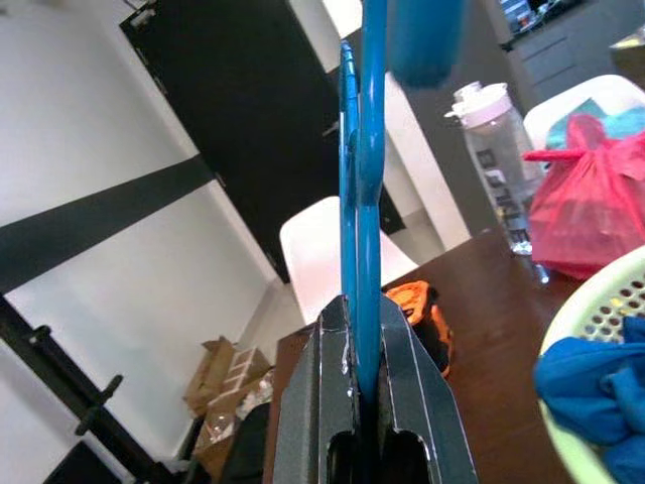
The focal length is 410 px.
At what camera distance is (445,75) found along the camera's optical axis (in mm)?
96

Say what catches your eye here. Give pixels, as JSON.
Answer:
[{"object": "blue hanger", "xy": [361, 170]}]

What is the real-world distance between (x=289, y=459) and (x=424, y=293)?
39.2cm

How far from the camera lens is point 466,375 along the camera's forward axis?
0.411 metres

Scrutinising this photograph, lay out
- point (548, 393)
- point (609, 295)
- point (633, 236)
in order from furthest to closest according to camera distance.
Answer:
point (633, 236) > point (609, 295) > point (548, 393)

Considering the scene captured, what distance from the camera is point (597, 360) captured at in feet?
0.651

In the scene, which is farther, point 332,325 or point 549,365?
point 549,365

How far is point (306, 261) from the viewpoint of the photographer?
4.026 ft

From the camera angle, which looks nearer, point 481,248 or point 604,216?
point 604,216

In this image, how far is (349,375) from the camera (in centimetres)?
7.3

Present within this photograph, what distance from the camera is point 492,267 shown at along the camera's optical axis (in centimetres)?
56.9

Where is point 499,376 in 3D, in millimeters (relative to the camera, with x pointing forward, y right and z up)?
(386, 169, -130)

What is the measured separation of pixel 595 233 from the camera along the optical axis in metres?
0.419

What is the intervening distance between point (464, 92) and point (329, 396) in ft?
1.752

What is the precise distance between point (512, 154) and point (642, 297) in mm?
266

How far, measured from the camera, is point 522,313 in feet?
1.471

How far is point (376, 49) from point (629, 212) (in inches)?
17.47

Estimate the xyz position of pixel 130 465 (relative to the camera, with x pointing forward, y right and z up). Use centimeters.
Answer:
(126.6, -59.9, -70.2)
